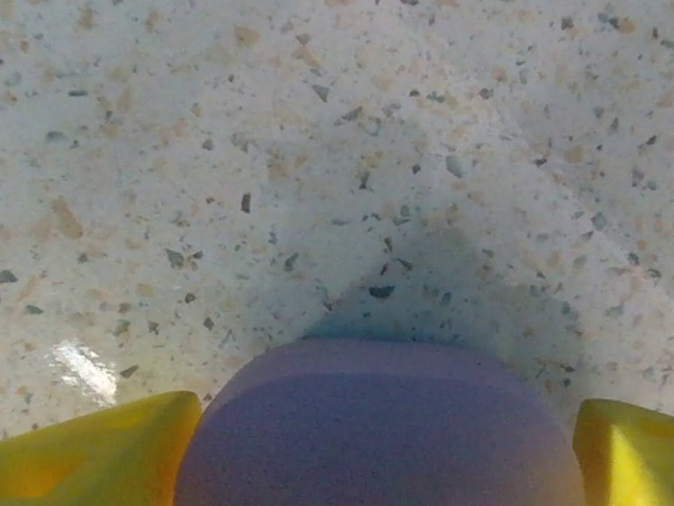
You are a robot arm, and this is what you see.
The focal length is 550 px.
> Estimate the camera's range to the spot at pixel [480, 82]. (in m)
0.094 metres
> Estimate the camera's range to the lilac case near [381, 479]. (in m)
0.074 metres
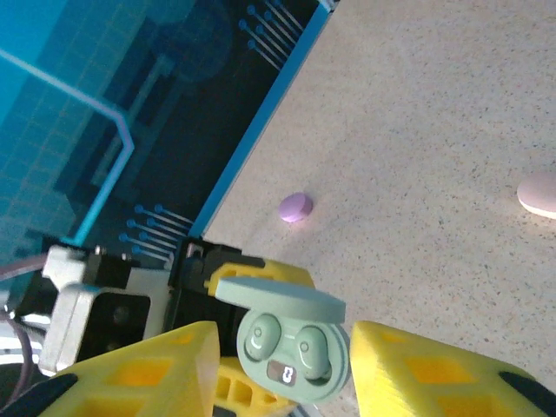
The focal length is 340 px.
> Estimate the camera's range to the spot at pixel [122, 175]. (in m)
0.716 metres
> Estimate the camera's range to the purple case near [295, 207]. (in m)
0.556 metres
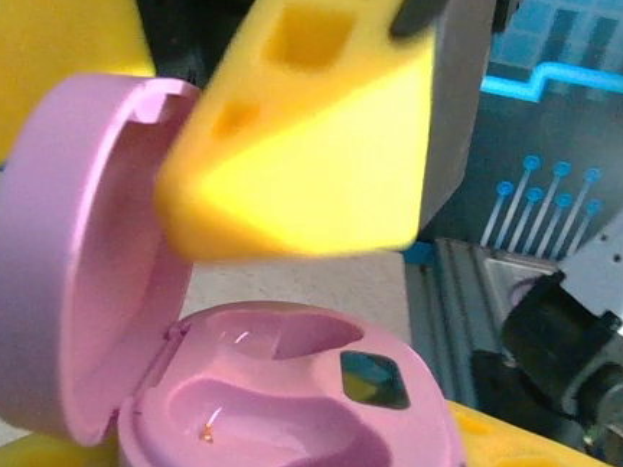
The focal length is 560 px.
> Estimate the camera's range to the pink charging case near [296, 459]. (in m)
0.067 metres
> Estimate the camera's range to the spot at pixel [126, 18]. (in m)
0.115 metres
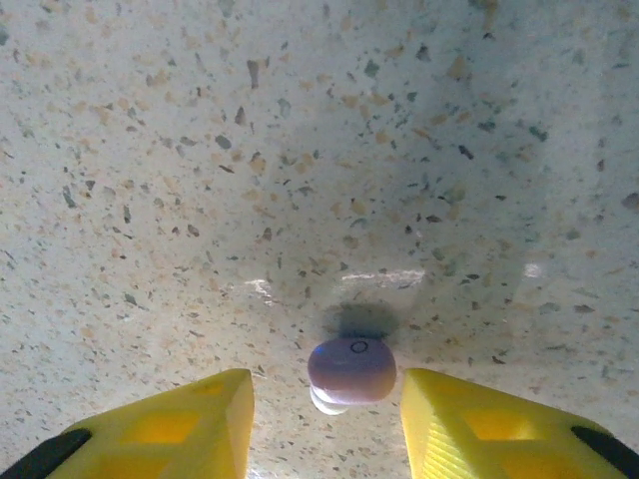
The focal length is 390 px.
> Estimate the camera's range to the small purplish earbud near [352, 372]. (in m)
0.088 metres
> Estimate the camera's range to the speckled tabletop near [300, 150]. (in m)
0.078 metres
